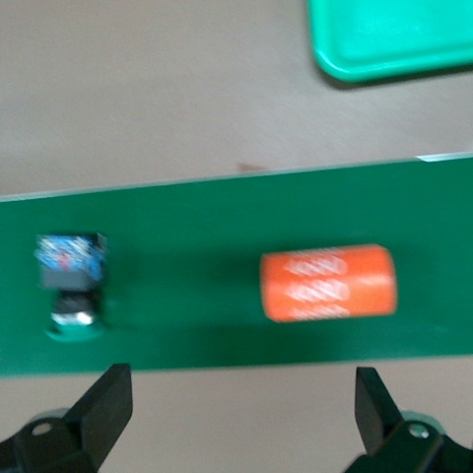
Input: From the gripper's perspective, how far above or below its aim is the orange cylinder?
Output: 1.0in up in the tool frame.
Input: The orange cylinder left of the gripper? Return a boolean.
Output: false
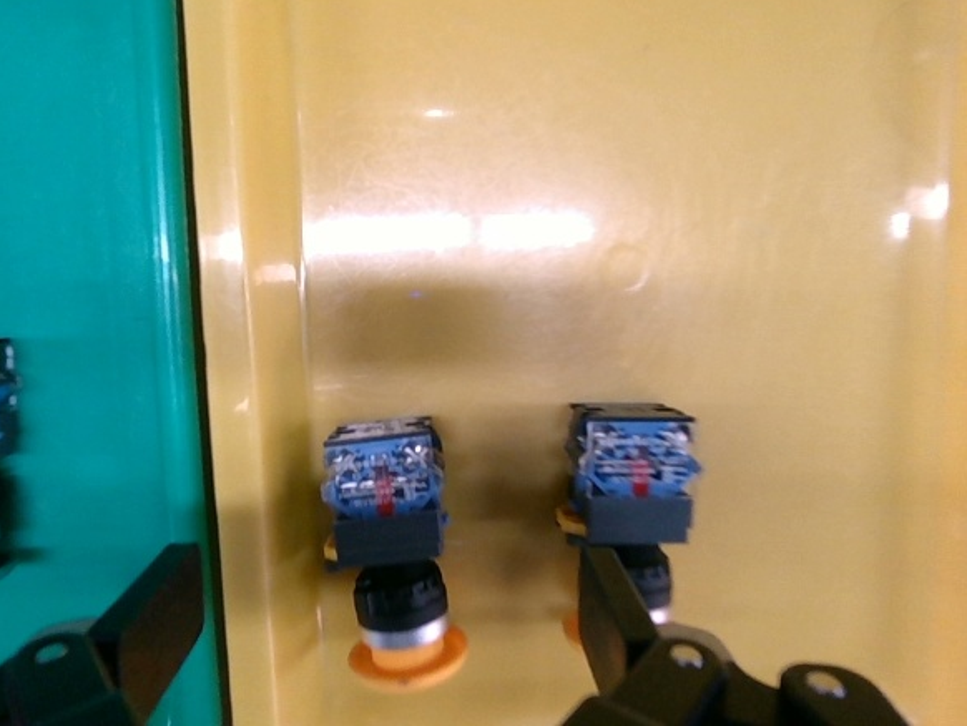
Input: From the gripper's perspective, how far above or below its aim is the green tray at 52,178?
Output: 4.1in up in the tool frame.
Input: The green tray at 52,178 left of the gripper? Return a boolean.
Output: true
